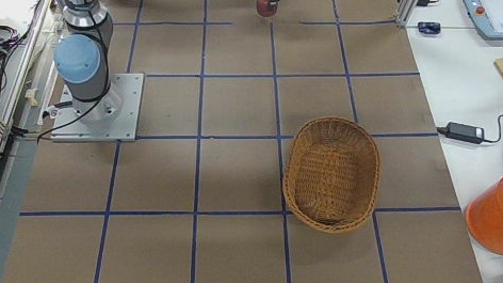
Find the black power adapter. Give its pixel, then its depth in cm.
(456, 131), 125.4 cm
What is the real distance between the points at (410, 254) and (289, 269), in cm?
31.4
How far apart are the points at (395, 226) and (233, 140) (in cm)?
50.8
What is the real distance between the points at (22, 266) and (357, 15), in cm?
134.1
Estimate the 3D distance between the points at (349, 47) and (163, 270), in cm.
94.9
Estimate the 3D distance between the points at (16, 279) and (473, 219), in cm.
120.4
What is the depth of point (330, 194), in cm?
106.8
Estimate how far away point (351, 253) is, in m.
1.01
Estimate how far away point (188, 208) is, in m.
1.07
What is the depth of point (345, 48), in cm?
135.5
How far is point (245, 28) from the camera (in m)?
1.41
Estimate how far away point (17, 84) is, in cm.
213.8
